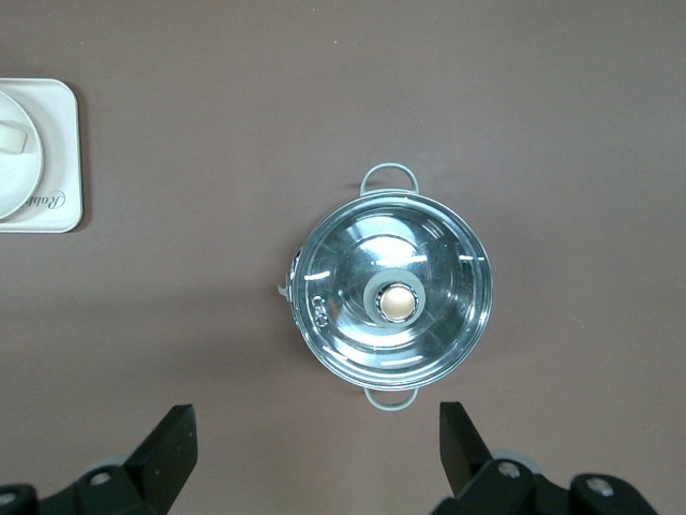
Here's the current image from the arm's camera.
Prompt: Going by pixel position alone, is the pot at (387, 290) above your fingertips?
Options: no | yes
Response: yes

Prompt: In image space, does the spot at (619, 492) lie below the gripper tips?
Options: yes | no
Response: yes

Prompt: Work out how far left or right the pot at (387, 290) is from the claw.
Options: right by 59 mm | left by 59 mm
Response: right by 59 mm

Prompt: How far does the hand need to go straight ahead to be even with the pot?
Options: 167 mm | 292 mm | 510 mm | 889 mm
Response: 292 mm

